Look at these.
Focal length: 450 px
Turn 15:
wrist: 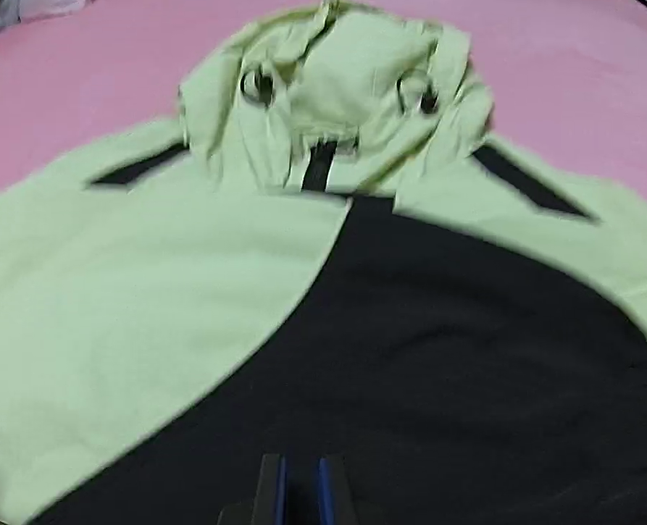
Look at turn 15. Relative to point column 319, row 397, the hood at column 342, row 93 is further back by 135mm.
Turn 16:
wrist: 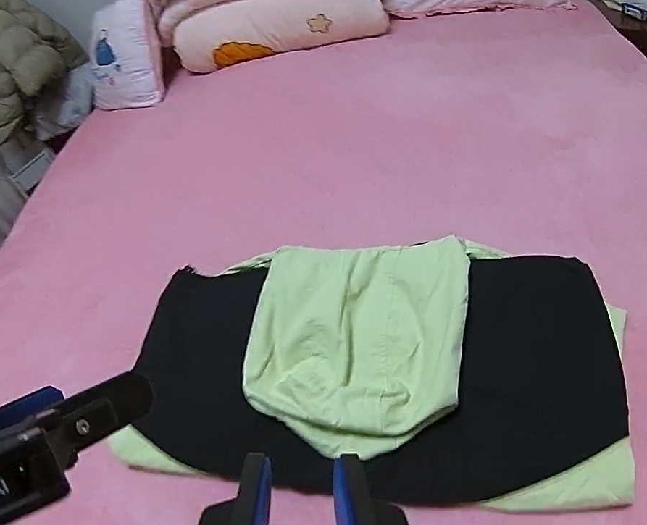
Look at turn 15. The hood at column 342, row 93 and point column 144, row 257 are 172mm apart.
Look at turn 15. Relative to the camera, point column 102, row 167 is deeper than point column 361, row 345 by 104mm.
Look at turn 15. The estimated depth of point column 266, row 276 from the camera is 200mm.
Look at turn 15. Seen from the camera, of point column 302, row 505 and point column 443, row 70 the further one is point column 443, row 70.
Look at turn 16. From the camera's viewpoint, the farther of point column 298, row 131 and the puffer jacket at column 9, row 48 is the puffer jacket at column 9, row 48.
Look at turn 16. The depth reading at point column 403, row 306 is 501mm.
